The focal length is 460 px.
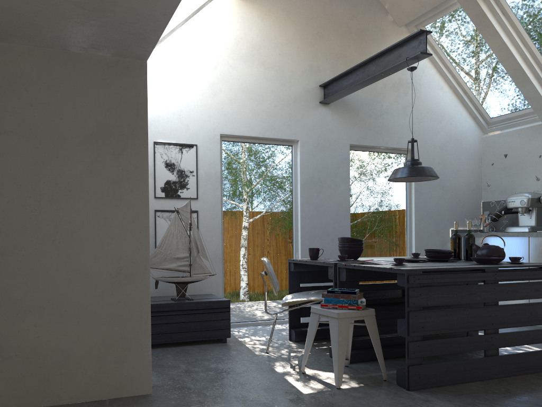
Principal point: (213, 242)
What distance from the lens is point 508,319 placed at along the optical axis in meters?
3.31

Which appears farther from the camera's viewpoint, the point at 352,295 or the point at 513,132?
the point at 513,132

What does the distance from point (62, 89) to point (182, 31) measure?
2.55 meters

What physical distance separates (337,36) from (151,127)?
2.59m

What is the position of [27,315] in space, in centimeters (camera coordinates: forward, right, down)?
(272, -110, 42)

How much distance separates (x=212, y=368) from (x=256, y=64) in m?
3.41

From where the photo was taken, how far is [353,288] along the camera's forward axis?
377 cm

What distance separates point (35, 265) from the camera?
2.73m

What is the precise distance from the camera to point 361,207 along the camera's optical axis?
576 centimetres

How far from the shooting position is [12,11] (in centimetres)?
230

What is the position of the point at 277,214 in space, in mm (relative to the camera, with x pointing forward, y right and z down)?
(5380, 739, -333)

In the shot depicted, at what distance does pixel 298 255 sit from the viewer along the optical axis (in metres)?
5.42

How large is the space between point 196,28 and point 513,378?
14.1 ft

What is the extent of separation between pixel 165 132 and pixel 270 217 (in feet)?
4.99

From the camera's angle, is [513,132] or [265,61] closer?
[265,61]

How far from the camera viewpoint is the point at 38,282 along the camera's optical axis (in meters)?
2.74

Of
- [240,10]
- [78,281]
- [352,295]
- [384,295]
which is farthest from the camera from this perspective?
[240,10]

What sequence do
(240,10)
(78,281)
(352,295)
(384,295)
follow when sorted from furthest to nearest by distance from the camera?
(240,10)
(384,295)
(352,295)
(78,281)

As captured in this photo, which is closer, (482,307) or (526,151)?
(482,307)

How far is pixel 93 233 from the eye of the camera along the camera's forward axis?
2845 millimetres

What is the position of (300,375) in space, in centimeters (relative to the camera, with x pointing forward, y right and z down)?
(335, 62, 96)

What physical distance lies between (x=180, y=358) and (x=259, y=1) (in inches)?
157

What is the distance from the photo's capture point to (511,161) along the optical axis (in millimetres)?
5934
